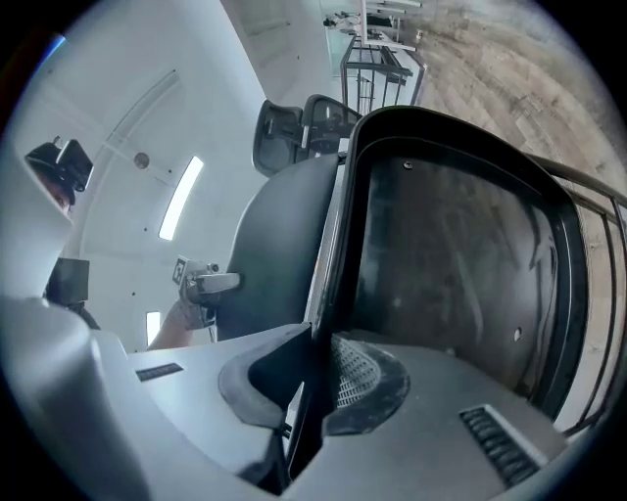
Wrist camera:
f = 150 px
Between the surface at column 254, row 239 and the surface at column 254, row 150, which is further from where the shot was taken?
The surface at column 254, row 150.
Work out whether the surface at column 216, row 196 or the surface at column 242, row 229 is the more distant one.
The surface at column 216, row 196.
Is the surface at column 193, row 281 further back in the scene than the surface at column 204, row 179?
No.
